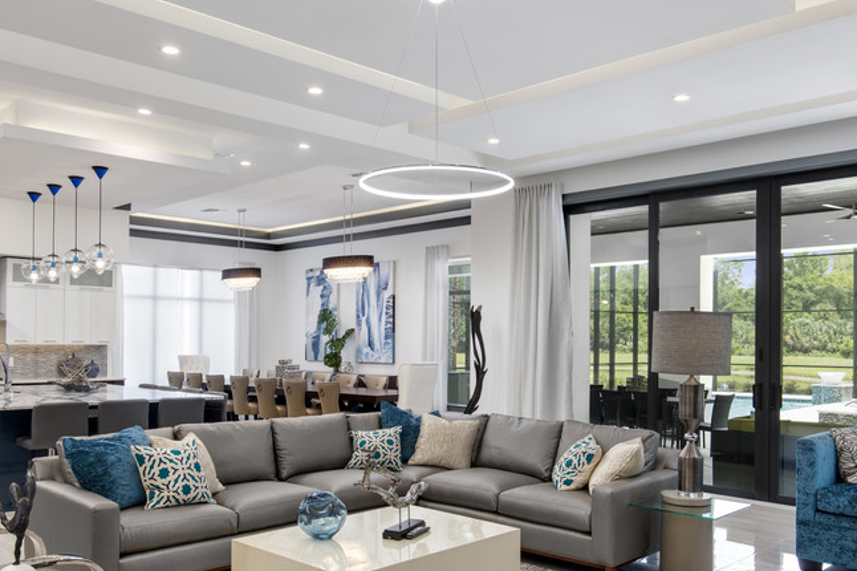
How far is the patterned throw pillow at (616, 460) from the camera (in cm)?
441.4
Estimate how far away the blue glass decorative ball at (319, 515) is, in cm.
361.7
